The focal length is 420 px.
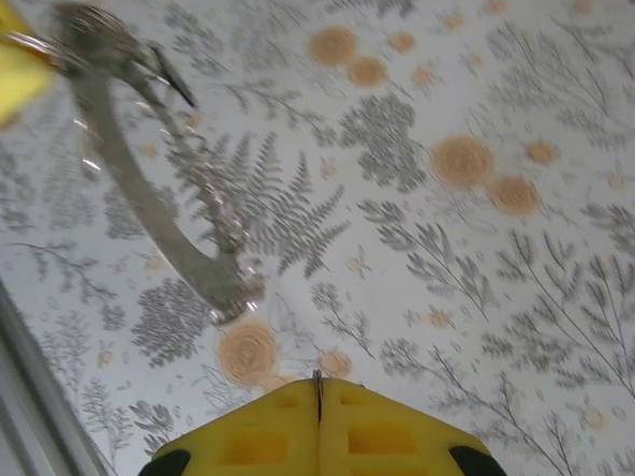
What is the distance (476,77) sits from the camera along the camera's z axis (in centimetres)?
31.4

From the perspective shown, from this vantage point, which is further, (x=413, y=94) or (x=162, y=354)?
(x=413, y=94)

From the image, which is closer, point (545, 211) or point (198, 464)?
point (198, 464)

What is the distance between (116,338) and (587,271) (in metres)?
0.311

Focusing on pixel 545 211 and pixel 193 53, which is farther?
pixel 193 53

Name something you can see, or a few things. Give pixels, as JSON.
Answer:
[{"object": "key", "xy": [315, 380]}]

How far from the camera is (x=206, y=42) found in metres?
0.370

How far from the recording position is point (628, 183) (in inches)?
10.63

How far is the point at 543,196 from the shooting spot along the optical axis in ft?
0.904

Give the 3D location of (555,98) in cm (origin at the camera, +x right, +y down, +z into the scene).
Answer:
(17.0, -10.0, 29.9)

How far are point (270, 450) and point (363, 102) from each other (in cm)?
29.0

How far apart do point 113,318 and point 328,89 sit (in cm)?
23.6

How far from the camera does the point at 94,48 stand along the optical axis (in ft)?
0.418

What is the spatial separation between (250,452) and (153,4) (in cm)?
44.1

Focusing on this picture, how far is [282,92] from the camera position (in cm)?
33.7

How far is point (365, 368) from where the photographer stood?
0.256m

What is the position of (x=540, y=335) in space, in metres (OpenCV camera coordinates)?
(0.132, 0.058, 0.247)

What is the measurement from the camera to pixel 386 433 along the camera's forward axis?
7.1 centimetres
